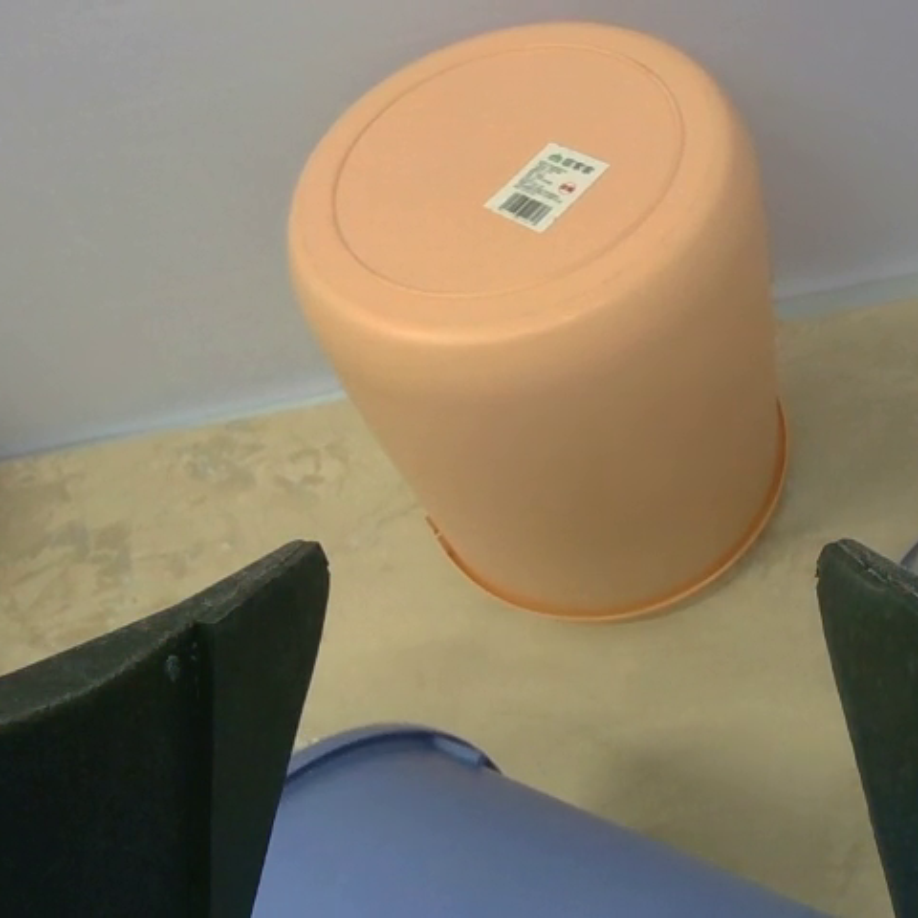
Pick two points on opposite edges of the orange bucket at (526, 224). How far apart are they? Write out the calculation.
Physical size ≈ 30.9 cm
Edge pixels: (433, 55), (718, 575)
Size in the image = √((718 - 433)² + (575 - 55)²) = 593 px
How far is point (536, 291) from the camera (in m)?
0.30
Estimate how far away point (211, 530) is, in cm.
58.3
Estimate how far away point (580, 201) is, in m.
0.32
